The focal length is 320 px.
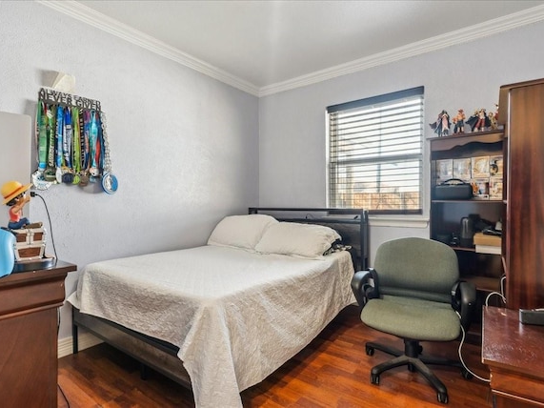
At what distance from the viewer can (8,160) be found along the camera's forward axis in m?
0.97

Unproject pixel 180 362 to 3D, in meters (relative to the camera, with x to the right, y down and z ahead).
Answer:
(-0.47, 0.81, 1.59)

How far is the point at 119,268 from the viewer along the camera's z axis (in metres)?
2.15

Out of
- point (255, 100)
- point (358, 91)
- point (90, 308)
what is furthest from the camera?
point (255, 100)

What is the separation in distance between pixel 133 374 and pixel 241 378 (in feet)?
2.92

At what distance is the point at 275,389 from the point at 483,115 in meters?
2.46

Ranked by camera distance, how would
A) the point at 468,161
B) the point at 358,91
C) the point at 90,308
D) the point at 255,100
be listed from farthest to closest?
the point at 255,100 > the point at 358,91 > the point at 468,161 > the point at 90,308

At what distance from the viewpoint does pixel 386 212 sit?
3.07 metres

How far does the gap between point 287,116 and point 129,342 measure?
2816mm

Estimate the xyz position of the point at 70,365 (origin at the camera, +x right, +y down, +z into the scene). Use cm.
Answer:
(-139, 111, 213)

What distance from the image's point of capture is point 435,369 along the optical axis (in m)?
2.13

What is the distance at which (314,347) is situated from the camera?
7.92 ft

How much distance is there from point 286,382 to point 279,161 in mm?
2448

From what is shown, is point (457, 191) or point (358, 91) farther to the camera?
point (358, 91)

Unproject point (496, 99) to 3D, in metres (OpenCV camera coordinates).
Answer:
(1.76, -0.82, 2.54)

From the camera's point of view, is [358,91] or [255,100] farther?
[255,100]

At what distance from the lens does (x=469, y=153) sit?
2630 millimetres

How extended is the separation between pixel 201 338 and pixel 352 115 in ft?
8.70

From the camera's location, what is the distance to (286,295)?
202 cm

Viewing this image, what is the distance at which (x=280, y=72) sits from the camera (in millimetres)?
3446

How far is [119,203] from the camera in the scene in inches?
101

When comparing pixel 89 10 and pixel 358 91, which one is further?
pixel 358 91

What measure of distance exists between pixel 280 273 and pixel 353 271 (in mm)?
1055
